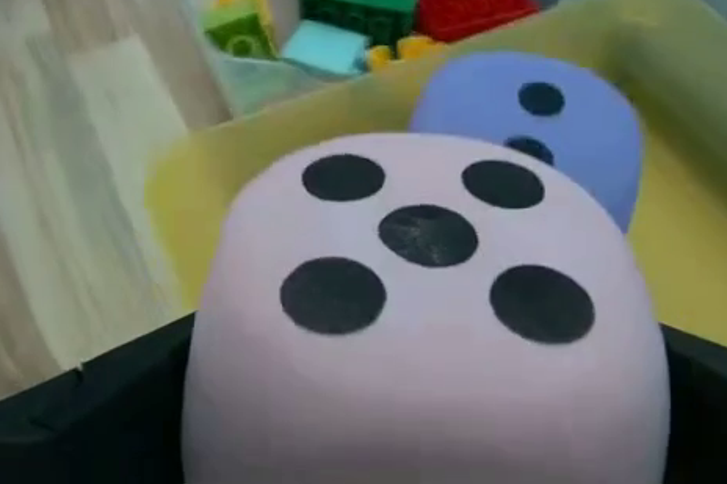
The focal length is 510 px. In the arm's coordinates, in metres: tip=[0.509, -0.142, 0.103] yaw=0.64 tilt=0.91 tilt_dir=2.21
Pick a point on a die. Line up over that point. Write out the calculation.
Die: pixel (426, 382)
Going straight down, the gripper lands at: (420, 327)
Offset right in the image ≈ -0.004 m
Offset up in the image ≈ -0.023 m
Image right, in the arm's axes = (cos(yaw), sin(yaw)) = (cos(0.64), sin(0.64)) = (0.802, 0.597)
Image up, in the arm's axes = (-sin(yaw), cos(yaw)) = (-0.597, 0.802)
Move = offset right × image right + offset up × image up = -0.004 × (0.802, 0.597) + (-0.023) × (-0.597, 0.802) = (0.011, -0.021) m
New position = tip + move = (0.509, -0.142) + (0.011, -0.021) = (0.520, -0.163) m
Length of the move = √(0.011² + (-0.021)²) = 0.024 m
Already lined up (within 0.02 m)? 0.024 ≥ 0.02, so no
